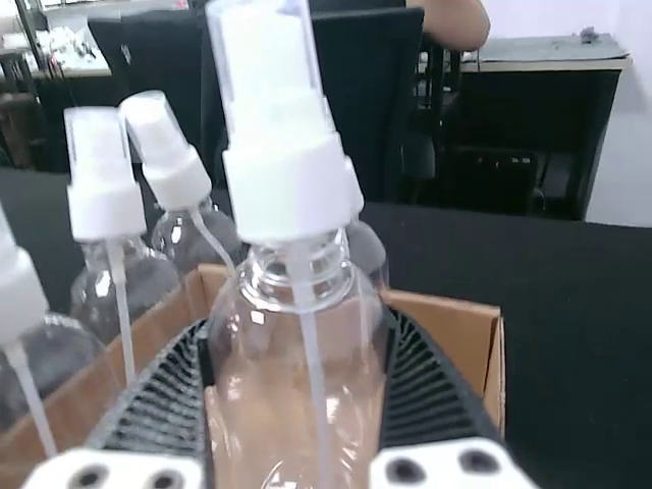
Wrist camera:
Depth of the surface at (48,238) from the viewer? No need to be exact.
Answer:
About 16 inches
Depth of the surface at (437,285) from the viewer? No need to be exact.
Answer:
About 12 inches
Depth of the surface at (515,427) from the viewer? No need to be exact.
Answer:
About 8 inches
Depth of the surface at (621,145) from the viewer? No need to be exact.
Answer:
About 59 inches
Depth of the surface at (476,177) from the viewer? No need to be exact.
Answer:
About 66 inches
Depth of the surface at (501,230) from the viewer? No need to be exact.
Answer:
About 14 inches
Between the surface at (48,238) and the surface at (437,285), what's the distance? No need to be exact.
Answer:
About 13 inches
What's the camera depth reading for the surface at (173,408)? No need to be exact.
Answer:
About 4 inches
